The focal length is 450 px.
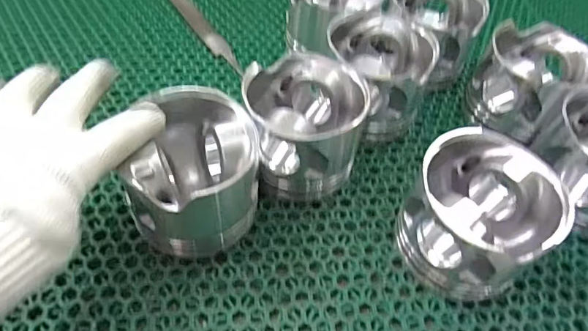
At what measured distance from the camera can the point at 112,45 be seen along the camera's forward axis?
440 millimetres

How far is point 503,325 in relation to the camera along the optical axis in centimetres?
29.8

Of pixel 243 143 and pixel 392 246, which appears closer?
pixel 243 143

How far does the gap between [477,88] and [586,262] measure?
160 mm

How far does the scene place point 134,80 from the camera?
1.353 ft

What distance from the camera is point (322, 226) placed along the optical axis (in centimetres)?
33.3

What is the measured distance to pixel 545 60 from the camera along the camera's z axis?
1.332ft

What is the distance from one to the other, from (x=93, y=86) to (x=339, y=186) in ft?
0.621

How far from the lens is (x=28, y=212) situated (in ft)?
0.655

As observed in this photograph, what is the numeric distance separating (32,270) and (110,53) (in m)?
0.283

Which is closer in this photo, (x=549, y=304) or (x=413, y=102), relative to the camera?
(x=549, y=304)

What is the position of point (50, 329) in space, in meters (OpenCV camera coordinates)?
(-0.148, 0.100, 0.272)

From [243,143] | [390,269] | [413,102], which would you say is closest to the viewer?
[243,143]

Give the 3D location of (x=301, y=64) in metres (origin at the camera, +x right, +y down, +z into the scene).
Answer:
(0.006, -0.076, 0.340)

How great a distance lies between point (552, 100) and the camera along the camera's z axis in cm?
35.0

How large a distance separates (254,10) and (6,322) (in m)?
0.372

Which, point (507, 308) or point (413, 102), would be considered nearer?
point (507, 308)

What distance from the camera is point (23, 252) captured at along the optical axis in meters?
0.196

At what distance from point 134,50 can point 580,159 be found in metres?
0.391

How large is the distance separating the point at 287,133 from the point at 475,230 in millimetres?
129

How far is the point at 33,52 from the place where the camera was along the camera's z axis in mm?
423

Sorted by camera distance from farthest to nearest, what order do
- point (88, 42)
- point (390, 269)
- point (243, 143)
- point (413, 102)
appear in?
point (88, 42)
point (413, 102)
point (390, 269)
point (243, 143)

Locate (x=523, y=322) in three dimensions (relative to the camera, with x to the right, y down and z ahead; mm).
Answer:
(153, 105, 300)
